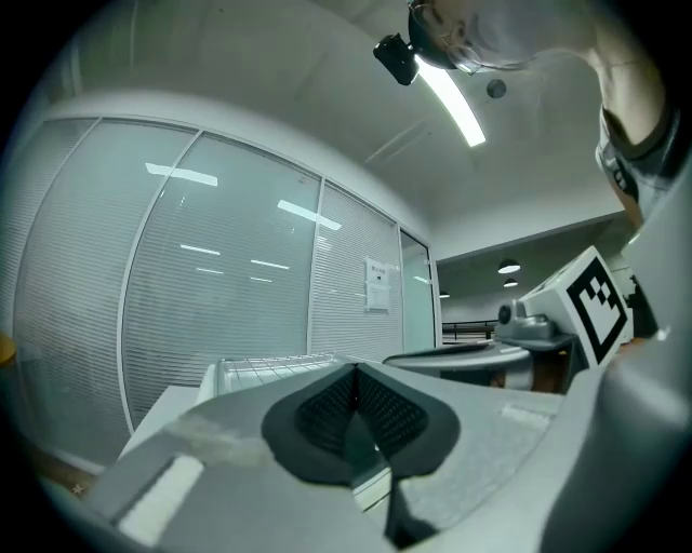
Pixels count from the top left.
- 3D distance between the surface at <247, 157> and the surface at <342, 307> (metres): 1.314
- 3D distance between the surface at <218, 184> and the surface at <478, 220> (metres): 2.987
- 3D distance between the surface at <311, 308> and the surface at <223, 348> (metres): 0.565
